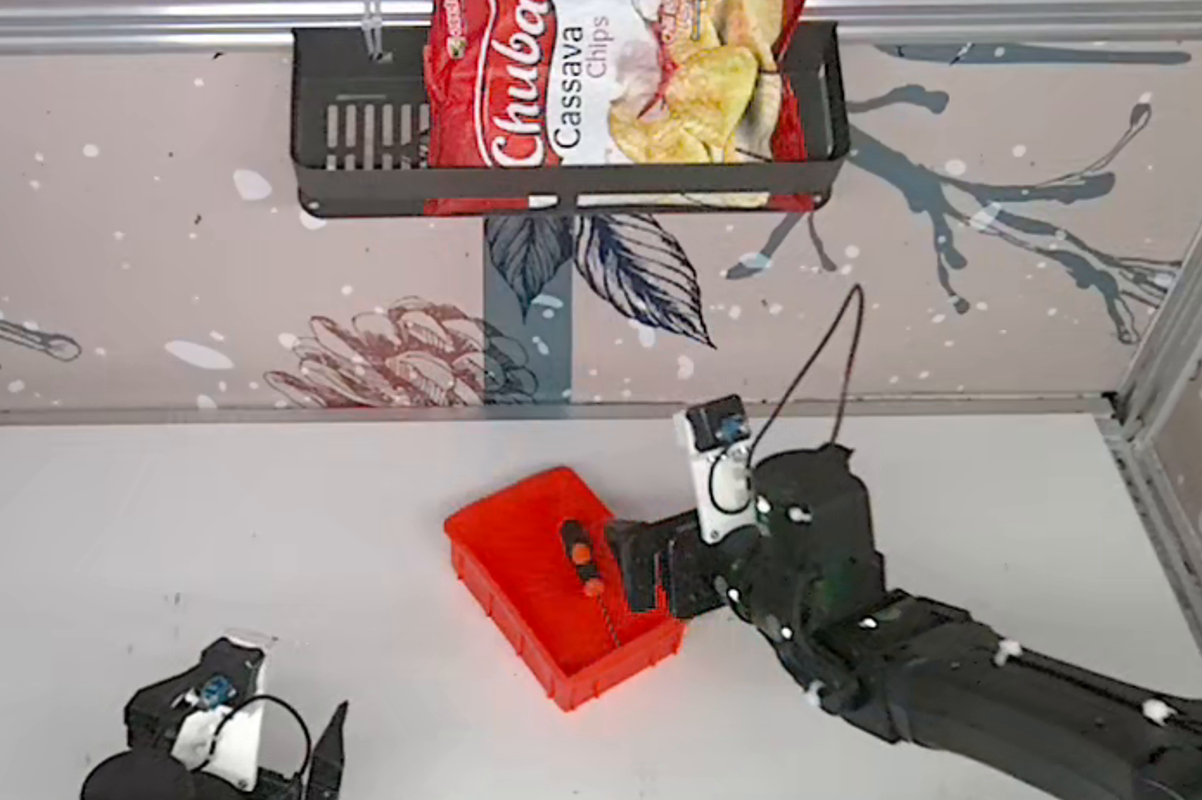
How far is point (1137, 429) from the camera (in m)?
1.267
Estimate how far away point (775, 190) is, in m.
0.915
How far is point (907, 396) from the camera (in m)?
1.276
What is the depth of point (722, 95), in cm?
89.0
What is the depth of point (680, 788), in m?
0.974
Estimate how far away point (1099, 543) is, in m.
1.139
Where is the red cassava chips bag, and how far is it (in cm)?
(535, 61), 89.1 cm
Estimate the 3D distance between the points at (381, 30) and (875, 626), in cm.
55.2
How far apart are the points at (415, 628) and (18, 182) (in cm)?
51.4
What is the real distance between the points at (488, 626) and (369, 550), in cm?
12.8
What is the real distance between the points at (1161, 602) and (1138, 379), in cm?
25.9
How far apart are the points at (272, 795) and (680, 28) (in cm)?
58.0
